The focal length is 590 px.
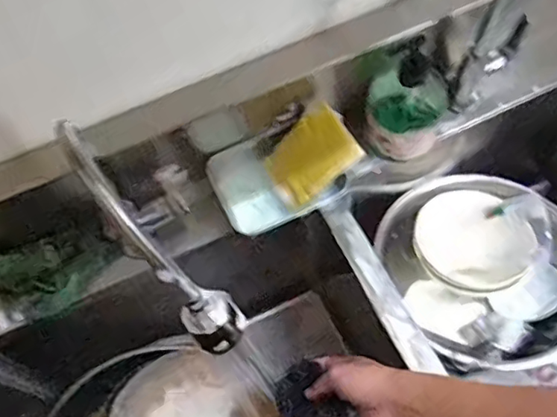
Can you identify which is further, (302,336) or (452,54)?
(302,336)

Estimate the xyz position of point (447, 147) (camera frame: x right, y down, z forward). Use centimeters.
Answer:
(25.0, -9.0, 86.5)

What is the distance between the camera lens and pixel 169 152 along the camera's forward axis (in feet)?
2.171

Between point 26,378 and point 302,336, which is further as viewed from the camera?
point 302,336

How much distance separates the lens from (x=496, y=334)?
72.8 centimetres

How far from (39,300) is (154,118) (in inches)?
13.12

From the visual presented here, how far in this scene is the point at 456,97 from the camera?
69.6 cm

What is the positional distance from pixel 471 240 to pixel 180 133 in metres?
0.402

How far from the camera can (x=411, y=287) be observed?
79.8cm

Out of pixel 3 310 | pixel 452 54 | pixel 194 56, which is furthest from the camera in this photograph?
pixel 194 56

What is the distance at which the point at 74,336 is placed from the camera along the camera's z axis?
0.710 m

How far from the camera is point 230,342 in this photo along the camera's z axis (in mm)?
523

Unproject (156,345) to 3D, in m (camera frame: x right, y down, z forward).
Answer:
(-0.151, 0.170, 0.740)

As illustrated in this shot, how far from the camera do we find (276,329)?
84.8 cm

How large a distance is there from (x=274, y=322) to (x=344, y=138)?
339 mm

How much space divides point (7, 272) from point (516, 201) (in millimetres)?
605

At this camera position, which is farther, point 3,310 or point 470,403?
point 3,310

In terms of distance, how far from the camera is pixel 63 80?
84.3cm

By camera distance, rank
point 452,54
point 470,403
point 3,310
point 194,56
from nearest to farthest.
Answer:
point 470,403, point 3,310, point 452,54, point 194,56

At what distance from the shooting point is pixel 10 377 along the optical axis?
0.674 metres

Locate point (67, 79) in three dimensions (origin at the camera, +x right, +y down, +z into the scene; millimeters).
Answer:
(-296, -181, 842)

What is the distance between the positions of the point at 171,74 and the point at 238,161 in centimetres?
23.4

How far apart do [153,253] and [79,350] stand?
13.17 inches
